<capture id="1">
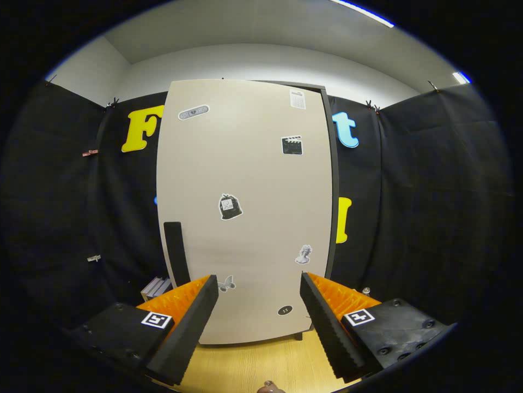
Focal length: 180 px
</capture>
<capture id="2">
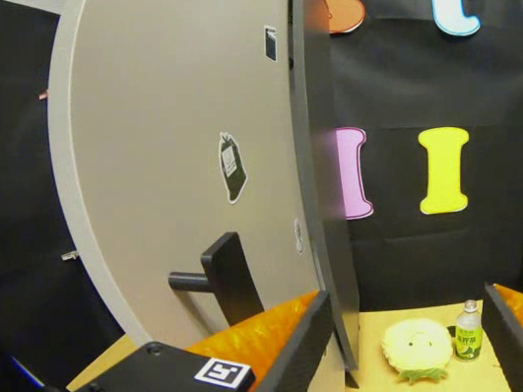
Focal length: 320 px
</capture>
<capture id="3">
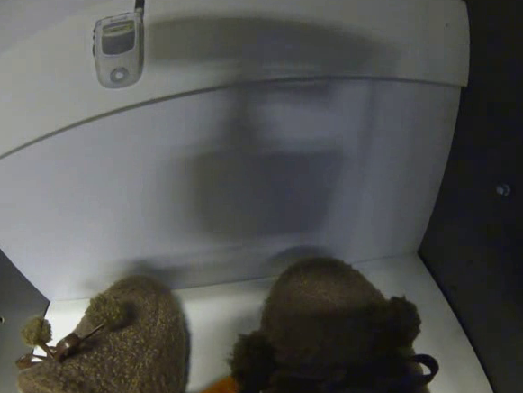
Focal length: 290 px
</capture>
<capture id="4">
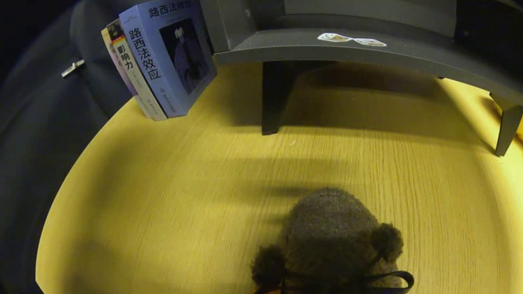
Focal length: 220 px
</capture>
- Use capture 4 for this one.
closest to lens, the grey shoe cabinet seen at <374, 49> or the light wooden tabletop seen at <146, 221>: the grey shoe cabinet
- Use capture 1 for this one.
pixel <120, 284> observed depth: 0.667 m
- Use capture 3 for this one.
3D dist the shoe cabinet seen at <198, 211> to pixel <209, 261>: 0.050 m
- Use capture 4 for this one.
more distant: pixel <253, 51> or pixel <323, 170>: pixel <323, 170>
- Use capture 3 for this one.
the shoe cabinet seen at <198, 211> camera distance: 0.168 m
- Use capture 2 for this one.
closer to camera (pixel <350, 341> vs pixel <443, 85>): pixel <350, 341>
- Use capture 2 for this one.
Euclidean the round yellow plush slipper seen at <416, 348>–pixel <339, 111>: 0.743 m
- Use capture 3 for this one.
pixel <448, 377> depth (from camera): 0.122 m
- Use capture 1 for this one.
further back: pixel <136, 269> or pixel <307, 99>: pixel <136, 269>
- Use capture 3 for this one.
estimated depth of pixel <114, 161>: 0.141 m
